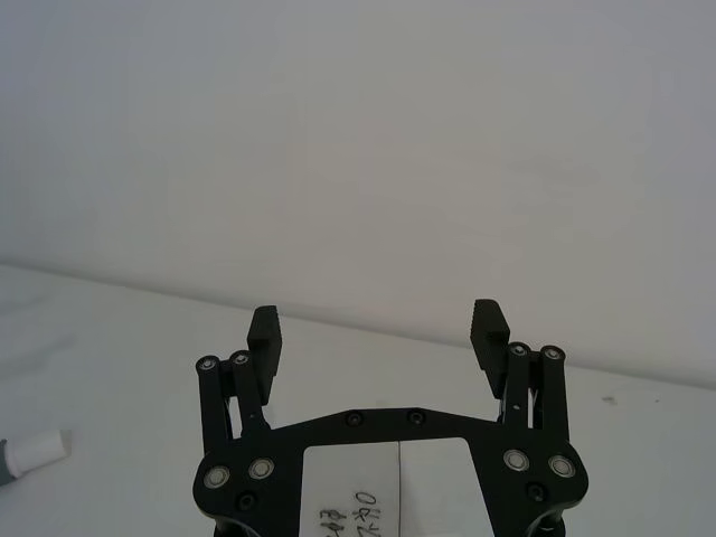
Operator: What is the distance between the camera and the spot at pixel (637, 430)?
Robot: Approx. 36.9 cm
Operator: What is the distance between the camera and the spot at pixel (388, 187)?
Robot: Approx. 42.3 cm
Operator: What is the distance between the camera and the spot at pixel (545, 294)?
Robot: Approx. 45.1 cm
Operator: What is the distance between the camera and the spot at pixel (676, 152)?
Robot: Approx. 36.1 cm
